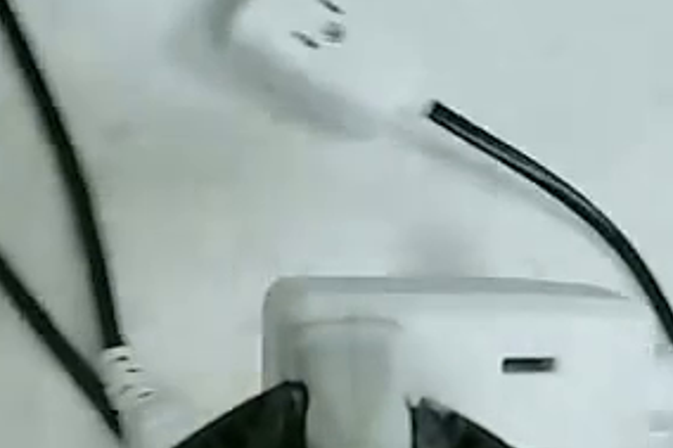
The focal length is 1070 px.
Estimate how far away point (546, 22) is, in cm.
33.9
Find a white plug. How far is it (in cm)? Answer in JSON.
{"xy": [328, 58], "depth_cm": 29.6}
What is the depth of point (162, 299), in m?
0.278
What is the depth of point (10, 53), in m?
0.287
